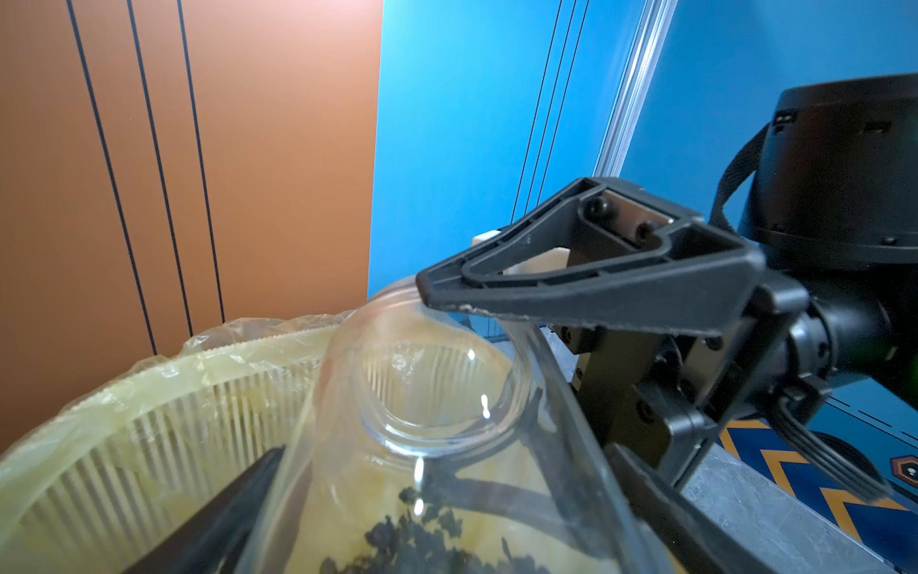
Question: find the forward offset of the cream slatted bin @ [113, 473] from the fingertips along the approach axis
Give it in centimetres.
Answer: 3.2

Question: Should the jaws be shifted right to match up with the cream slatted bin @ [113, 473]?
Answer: No.

